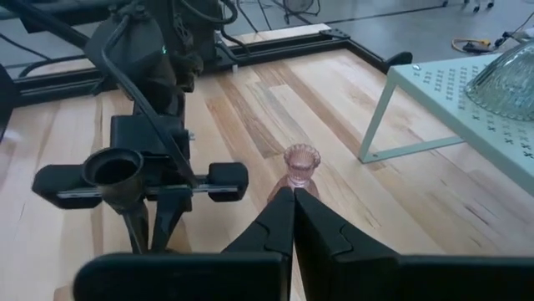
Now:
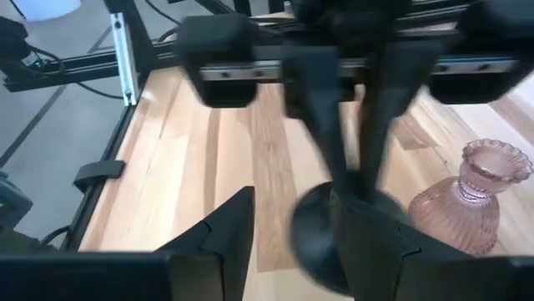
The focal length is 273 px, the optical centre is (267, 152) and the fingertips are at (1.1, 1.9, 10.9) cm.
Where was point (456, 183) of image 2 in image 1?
[288, 178]
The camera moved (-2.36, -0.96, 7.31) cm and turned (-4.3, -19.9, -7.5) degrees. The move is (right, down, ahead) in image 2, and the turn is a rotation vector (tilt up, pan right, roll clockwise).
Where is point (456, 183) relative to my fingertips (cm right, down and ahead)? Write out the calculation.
Same point in image 1: (288, 178)
Lens distortion: small
Without the rotation = (288, 178) rotated by (4.3, 19.9, 7.5) degrees = (387, 168)
Disparity in x = 387 − 456 = -69 px
Pixels from centre = 387 − 267 = 120 px
Depth = (focal length × move right − pixels from centre × move ahead) ÷ disparity = (273 × (-2.36) − 120 × 7.31) ÷ (-69) = (-644.28 − 877.2) ÷ (-69) = -1521.48 ÷ (-69) = 22.1 cm
Right of the camera ≈ 15.5 cm
Down from the camera ≈ 2.6 cm
From the fingertips = (right, down, depth) − fingertips = (15.5, 2.6, 22.1) − (1.1, 1.9, 10.9) = (14.4, 0.7, 11.2) cm
Between the fingers? no
